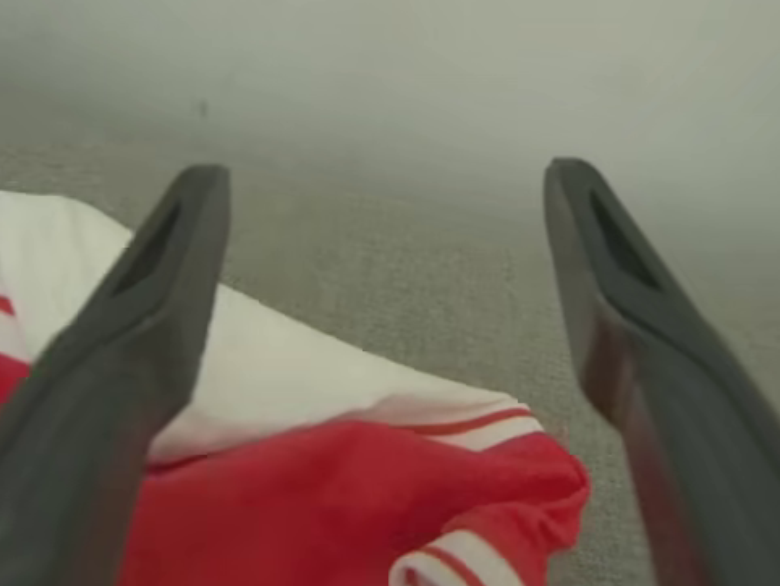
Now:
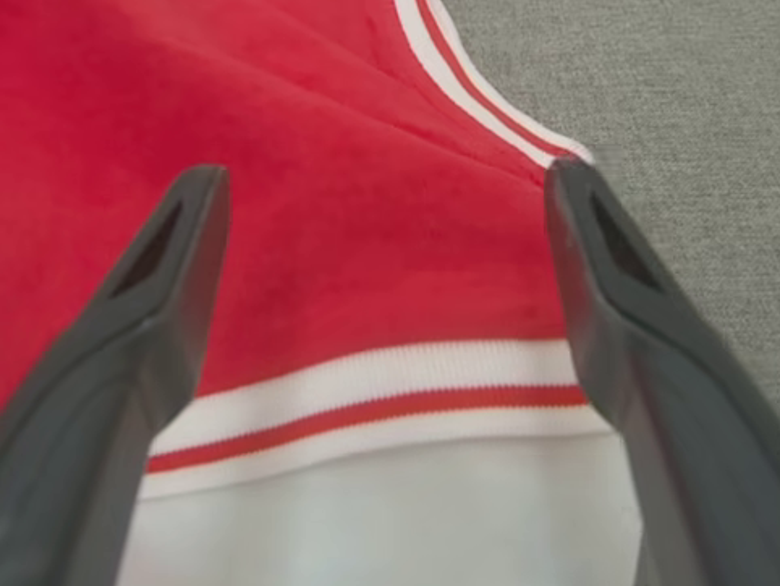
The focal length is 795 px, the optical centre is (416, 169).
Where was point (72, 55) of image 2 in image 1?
out of view
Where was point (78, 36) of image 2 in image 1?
out of view
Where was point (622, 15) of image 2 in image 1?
out of view
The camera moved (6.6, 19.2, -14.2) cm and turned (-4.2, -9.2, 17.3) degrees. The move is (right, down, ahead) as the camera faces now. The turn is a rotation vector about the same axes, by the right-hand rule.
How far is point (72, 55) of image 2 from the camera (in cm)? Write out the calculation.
Same point in image 1: out of view, so can't triangulate
Estimated depth ≈ 19.6 cm
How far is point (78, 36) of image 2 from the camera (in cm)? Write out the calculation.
Same point in image 1: out of view, so can't triangulate
Estimated depth ≈ 19.5 cm
